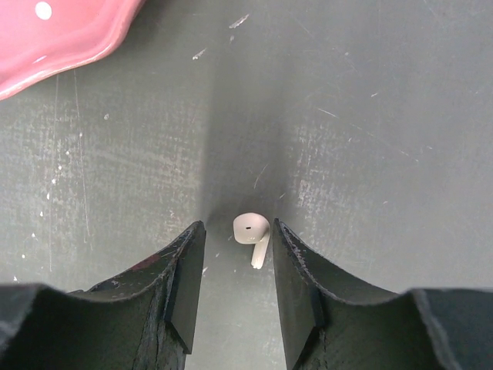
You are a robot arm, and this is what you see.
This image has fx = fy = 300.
Input: Is the part of the pink dotted plate located at column 50, row 38 lost if only the left half of the frame is kept? Format: JSON
Output: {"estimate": "no"}
Input: To drag the pink dotted plate located at column 50, row 38 toward the middle of the image, which side of it do you hold, left or right? Format: JSON
Output: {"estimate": "right"}
